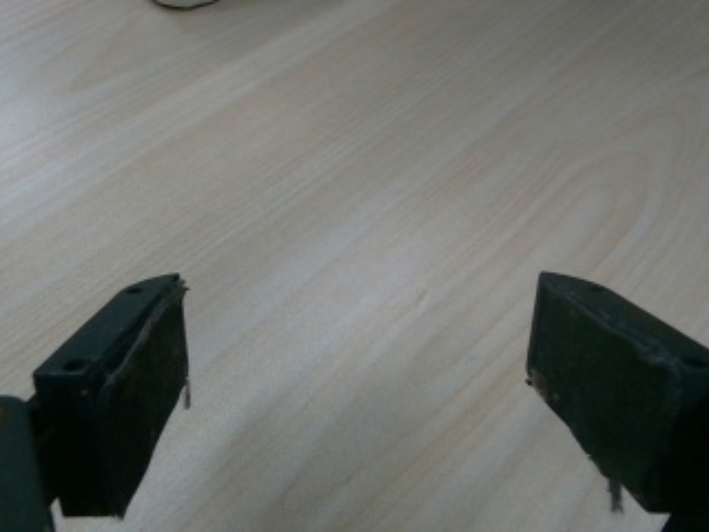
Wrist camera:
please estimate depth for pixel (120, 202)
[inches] Its depth is about 6.3 inches.
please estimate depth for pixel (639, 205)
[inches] Its depth is about 6.8 inches.
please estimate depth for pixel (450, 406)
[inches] Its depth is about 5.2 inches.
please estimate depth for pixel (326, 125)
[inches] Its depth is about 7.2 inches.
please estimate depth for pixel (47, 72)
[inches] Its depth is about 7.5 inches.
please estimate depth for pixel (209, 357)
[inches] Its depth is about 5.2 inches.
